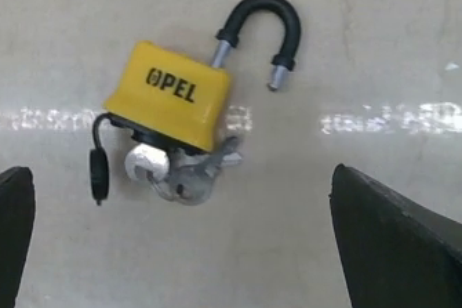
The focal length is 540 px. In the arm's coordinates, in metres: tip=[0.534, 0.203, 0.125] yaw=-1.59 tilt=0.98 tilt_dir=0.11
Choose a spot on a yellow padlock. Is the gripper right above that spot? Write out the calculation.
Yellow padlock: pixel (173, 97)
Going straight down, the gripper lands at: (225, 174)
Gap right in the image ≈ -0.019 m
Gap up in the image ≈ 0.032 m
Image right, in the arm's axes = (cos(yaw), sin(yaw)) = (cos(-1.59), sin(-1.59)) = (-0.019, -1.000)
Image up, in the arm's axes = (-sin(yaw), cos(yaw)) = (1.000, -0.019)
Move = gap right × image right + gap up × image up = -0.019 × (-0.019, -1.000) + 0.032 × (1.000, -0.019) = (0.032, 0.018) m
Goal = tip + move = (0.534, 0.203) + (0.032, 0.018) = (0.566, 0.221) m
Distance to move = √(0.032² + 0.018²) = 0.037 m
Lined up (within 0.02 m)? 0.037 ≥ 0.02, so no
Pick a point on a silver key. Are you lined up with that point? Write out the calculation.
Silver key: pixel (182, 169)
Going straight down, the gripper lands at: (225, 174)
Gap right in the image ≈ -0.018 m
Gap up in the image ≈ 0.002 m
Image right, in the arm's axes = (cos(yaw), sin(yaw)) = (cos(-1.59), sin(-1.59)) = (-0.019, -1.000)
Image up, in the arm's axes = (-sin(yaw), cos(yaw)) = (1.000, -0.019)
Move = gap right × image right + gap up × image up = -0.018 × (-0.019, -1.000) + 0.002 × (1.000, -0.019) = (0.002, 0.018) m
Goal = tip + move = (0.534, 0.203) + (0.002, 0.018) = (0.536, 0.221) m
Distance to move = √(0.002² + 0.018²) = 0.018 m
Lined up (within 0.02 m)? 0.018 < 0.02, so yes
